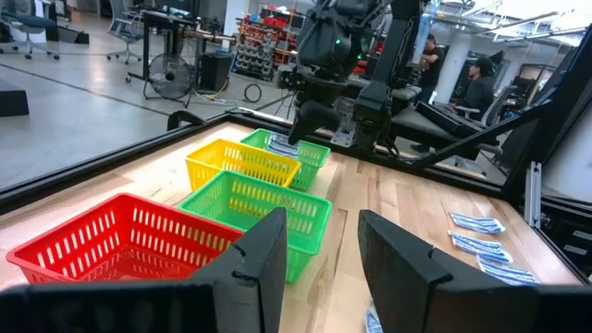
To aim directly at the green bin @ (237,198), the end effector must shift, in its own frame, down.
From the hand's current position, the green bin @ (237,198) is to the left.
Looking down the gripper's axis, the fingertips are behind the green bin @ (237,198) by 29 centimetres.
